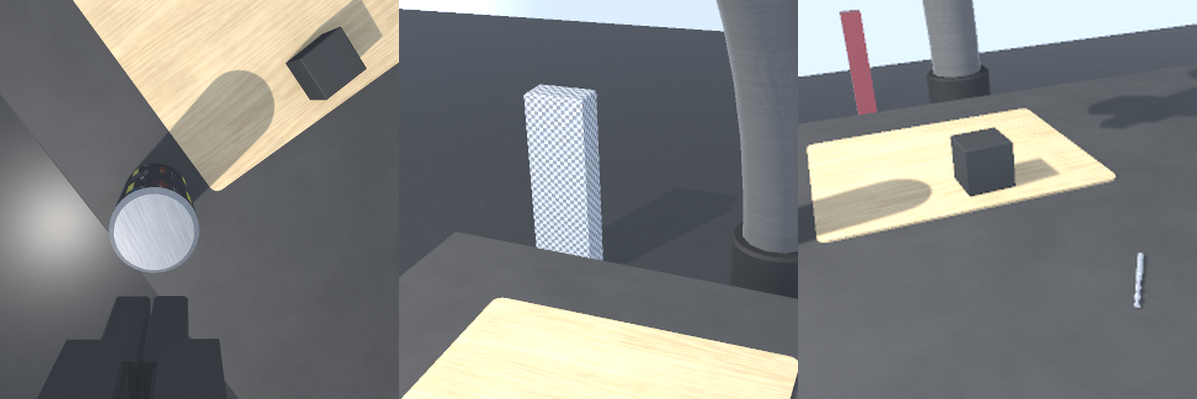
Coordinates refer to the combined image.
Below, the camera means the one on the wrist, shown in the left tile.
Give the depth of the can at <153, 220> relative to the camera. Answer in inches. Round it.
11 in
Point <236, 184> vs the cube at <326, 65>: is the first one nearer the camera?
no
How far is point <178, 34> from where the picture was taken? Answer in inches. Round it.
15 in
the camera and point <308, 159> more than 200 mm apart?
yes
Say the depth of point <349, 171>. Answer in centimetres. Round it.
42 cm
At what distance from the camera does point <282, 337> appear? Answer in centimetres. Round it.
46 cm
